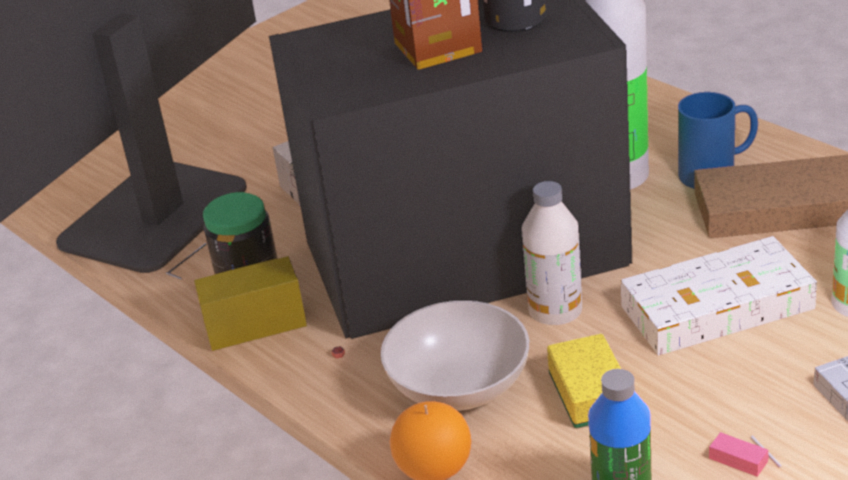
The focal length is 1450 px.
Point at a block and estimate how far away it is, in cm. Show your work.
Position in the image: (738, 454)
Opposite edges: (711, 444), (765, 464)
Size in pixels = √((765 - 711)² + (464 - 444)²) = 58 px
Physical size ≈ 5.5 cm
Distance from the camera = focal length · physical size / size in pixels = 1450 · 5.5 / 58 = 137.5 cm
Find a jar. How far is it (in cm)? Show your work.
Position in the image: (238, 232)
Opposite edges: (229, 194), (246, 265)
Size in pixels = √((246 - 229)² + (265 - 194)²) = 73 px
Physical size ≈ 8.9 cm
Distance from the camera = focal length · physical size / size in pixels = 1450 · 8.9 / 73 = 176.8 cm
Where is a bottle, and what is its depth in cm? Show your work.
Position in the image: (552, 258)
Opposite edges: (524, 255), (578, 251)
Size in pixels = √((578 - 524)² + (255 - 251)²) = 54 px
Physical size ≈ 5.9 cm
Distance from the camera = focal length · physical size / size in pixels = 1450 · 5.9 / 54 = 158.4 cm
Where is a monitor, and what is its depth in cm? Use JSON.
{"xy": [102, 91], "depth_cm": 173.9}
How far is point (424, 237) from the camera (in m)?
1.582
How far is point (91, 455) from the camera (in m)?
2.686
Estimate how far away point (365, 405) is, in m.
1.535
